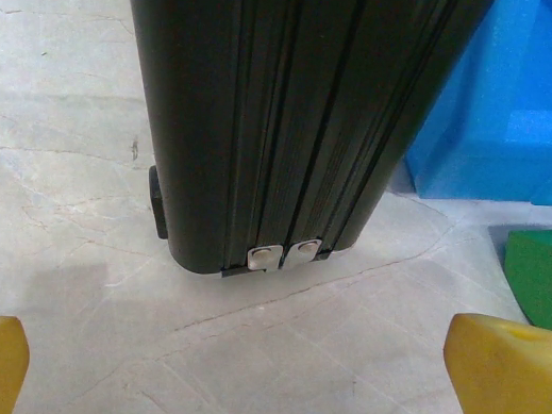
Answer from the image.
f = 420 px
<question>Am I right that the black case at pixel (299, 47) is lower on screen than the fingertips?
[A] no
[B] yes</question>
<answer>[A] no</answer>
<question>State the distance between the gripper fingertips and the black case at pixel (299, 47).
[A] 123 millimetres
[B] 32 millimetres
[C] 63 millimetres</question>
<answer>[C] 63 millimetres</answer>
